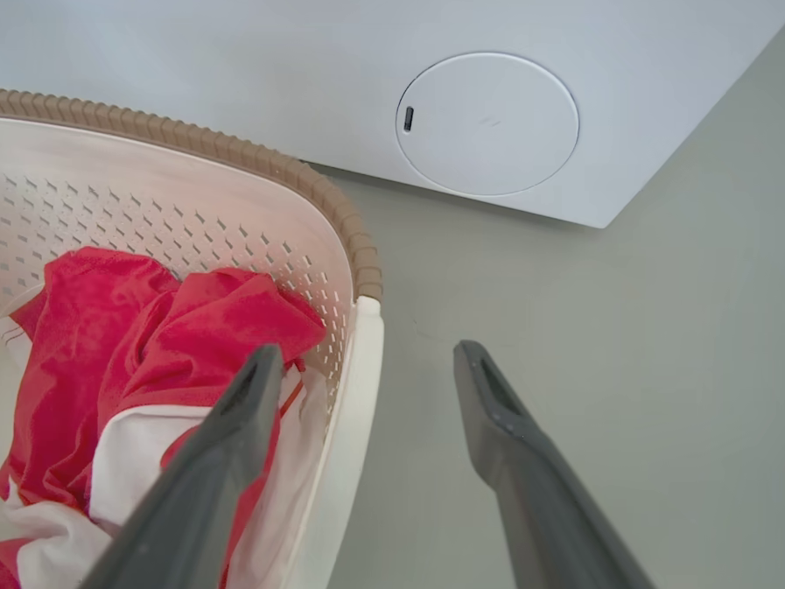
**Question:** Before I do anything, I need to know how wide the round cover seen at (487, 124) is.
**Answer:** 9.8 cm

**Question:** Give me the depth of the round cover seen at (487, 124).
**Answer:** 24.0 cm

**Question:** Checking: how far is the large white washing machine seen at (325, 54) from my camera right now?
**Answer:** 22.7 cm

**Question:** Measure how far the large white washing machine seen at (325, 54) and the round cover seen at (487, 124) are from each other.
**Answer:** 9.5 cm

